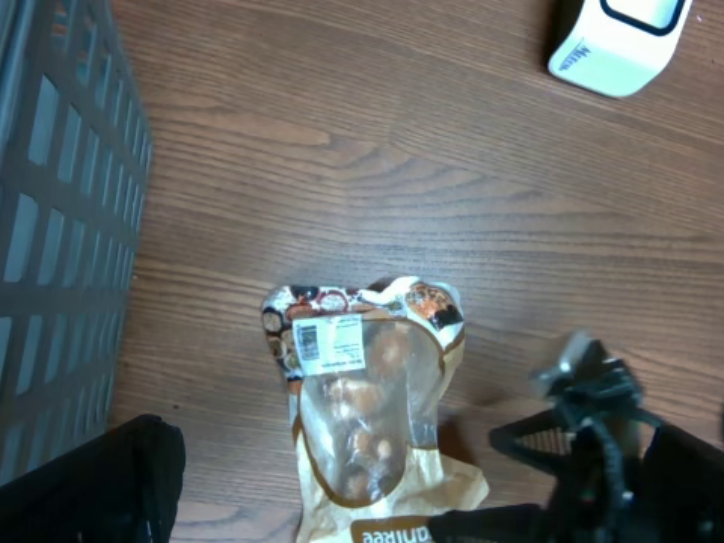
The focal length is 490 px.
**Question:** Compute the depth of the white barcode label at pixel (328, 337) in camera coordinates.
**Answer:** Approx. 34.0cm.

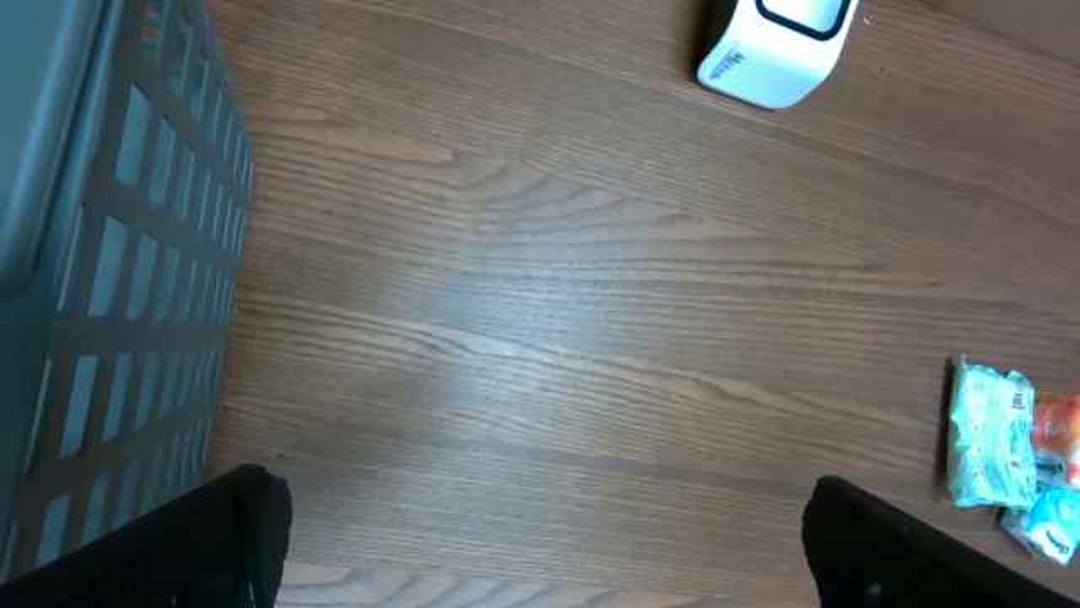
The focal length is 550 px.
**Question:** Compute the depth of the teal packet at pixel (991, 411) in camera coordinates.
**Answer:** Approx. 45.9cm.

